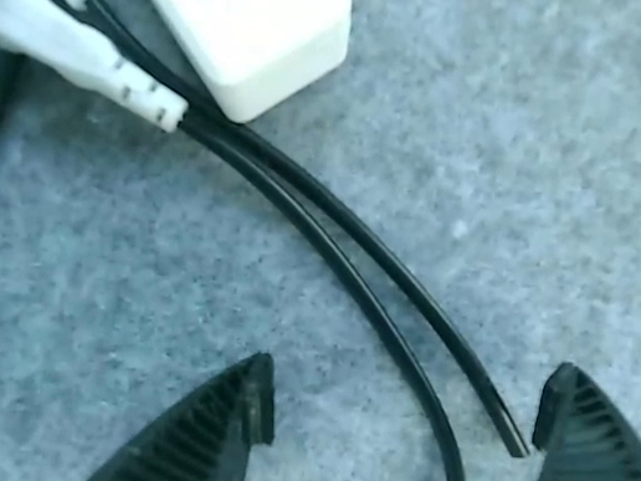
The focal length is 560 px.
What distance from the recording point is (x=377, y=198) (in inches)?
4.92

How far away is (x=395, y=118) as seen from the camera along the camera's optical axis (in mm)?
125

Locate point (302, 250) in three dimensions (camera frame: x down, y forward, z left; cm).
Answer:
(0.2, 12.4, 0.4)

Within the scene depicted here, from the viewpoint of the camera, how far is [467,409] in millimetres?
127

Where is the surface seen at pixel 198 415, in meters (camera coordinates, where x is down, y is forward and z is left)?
(0.031, 0.099, 0.022)

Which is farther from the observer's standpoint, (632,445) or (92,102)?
(92,102)

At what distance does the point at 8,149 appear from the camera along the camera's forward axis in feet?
0.392

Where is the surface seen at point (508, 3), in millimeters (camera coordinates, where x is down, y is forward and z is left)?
(-53, 127, -42)

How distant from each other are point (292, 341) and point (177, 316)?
0.085 ft

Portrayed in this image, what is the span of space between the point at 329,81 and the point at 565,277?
6.9cm

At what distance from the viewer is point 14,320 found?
120 millimetres

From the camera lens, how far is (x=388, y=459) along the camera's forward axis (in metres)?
0.126

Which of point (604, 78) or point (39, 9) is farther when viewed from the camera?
point (604, 78)

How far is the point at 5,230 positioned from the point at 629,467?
12.5cm

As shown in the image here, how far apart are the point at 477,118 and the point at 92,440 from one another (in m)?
0.111

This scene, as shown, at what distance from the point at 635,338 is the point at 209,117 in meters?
0.108

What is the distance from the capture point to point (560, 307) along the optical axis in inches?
5.03

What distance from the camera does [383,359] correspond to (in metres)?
0.125

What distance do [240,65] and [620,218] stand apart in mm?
91

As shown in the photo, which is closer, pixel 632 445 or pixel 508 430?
pixel 632 445

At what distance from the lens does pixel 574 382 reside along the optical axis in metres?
0.106
